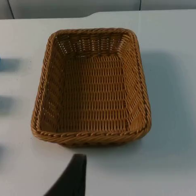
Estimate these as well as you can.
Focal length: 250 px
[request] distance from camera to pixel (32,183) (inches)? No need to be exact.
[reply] Close to 16in.
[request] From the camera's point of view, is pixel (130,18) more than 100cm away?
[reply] No
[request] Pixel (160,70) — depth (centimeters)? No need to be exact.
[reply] Around 58cm.
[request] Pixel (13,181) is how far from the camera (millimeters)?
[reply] Close to 412mm.
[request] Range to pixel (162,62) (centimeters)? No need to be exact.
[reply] Approximately 60cm.
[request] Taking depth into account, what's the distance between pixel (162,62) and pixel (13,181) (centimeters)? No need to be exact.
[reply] My estimate is 42cm.
